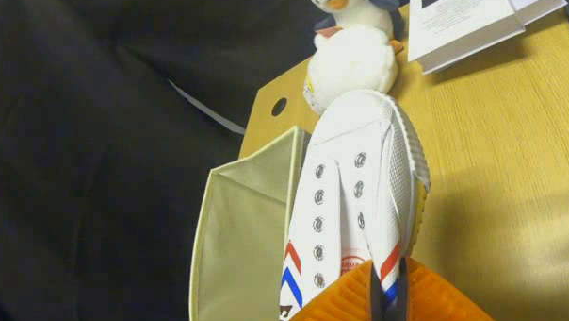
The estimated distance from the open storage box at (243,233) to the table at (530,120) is 0.42 m.
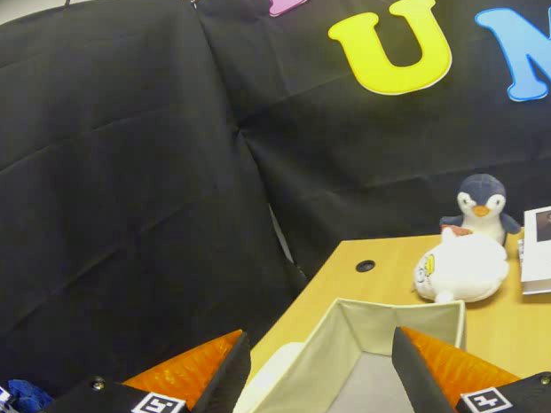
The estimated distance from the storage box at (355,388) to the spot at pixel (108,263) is 0.68 m.
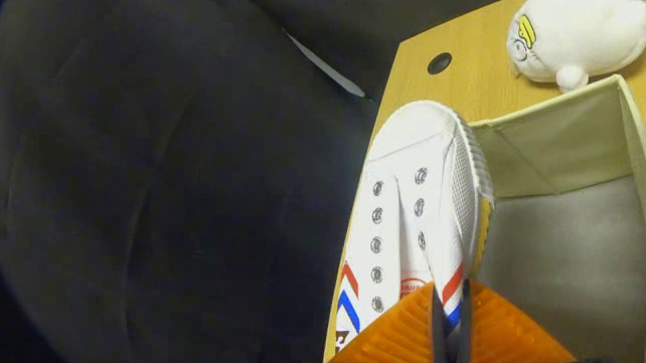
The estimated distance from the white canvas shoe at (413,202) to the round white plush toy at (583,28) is 0.30 m.
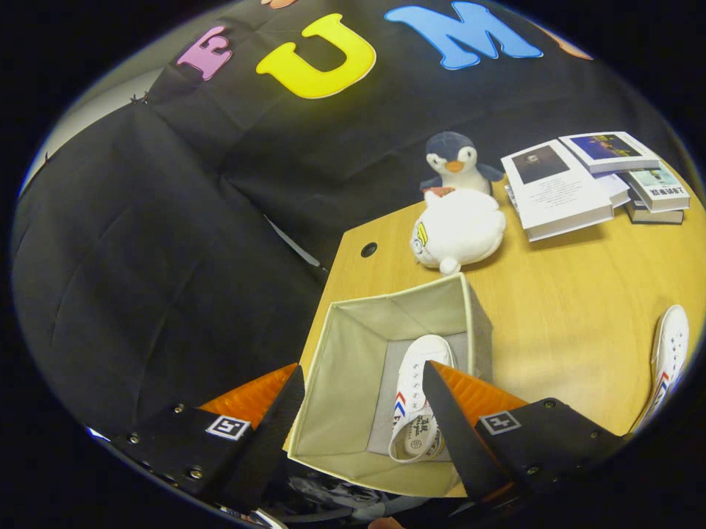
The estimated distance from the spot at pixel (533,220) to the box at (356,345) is 0.35 m.
